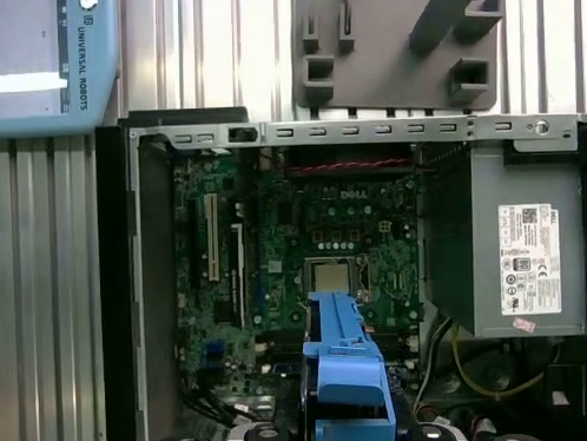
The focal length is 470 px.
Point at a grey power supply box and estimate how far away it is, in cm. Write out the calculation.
Location: (523, 248)
Opposite edges: (504, 148), (508, 336)
Apparent size = √((508 − 504)² + (336 − 148)²) = 188 px
Physical size ≈ 13.2 cm
Depth = focal length × physical size ÷ apparent size = 470 × 13.2 ÷ 188 = 33.0 cm
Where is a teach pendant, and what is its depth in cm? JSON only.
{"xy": [5, 31], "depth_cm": 45.1}
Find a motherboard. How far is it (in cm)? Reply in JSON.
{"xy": [325, 248], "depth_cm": 46.7}
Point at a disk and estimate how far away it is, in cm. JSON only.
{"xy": [347, 383], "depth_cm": 12.6}
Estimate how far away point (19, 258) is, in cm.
49.0
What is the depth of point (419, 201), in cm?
47.4
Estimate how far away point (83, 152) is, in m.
0.487
